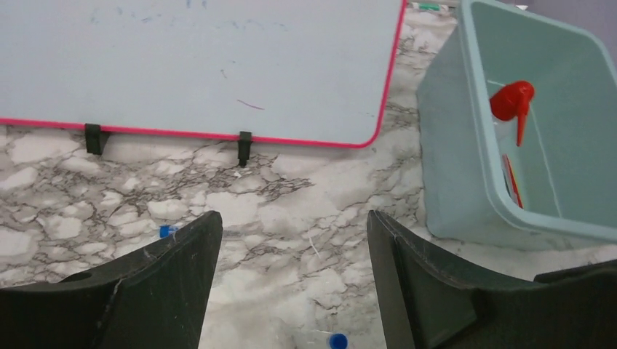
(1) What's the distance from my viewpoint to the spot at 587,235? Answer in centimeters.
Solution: 26.8cm
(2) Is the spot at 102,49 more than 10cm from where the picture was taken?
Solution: Yes
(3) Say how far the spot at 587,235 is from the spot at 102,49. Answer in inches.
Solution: 18.5in
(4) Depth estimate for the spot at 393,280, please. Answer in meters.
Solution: 0.108m
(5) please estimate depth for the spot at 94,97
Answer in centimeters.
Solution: 31.2cm
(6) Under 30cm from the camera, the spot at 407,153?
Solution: No
